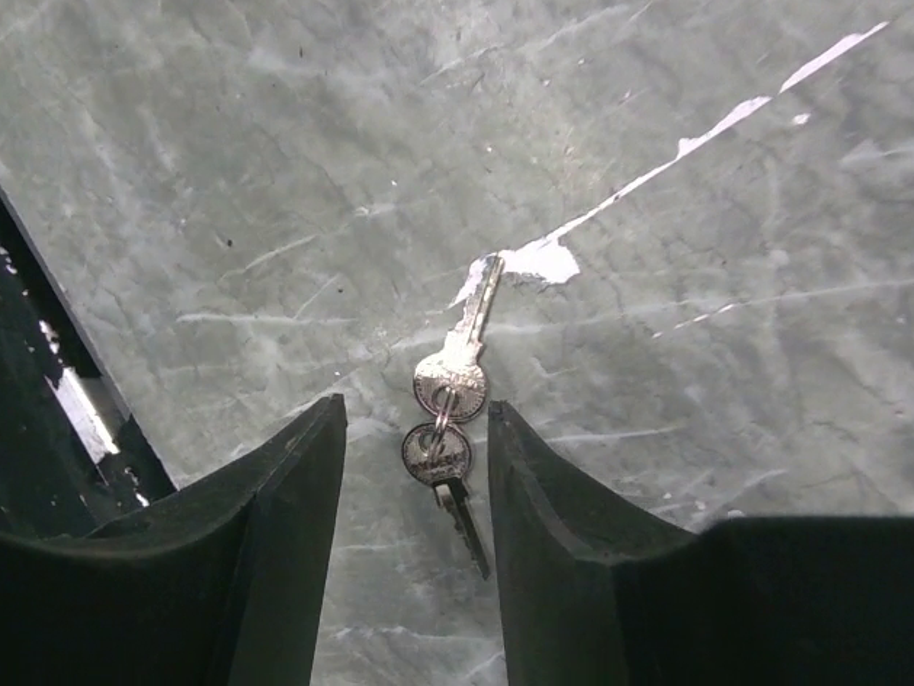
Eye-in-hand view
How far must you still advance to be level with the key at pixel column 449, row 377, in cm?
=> 1.7 centimeters
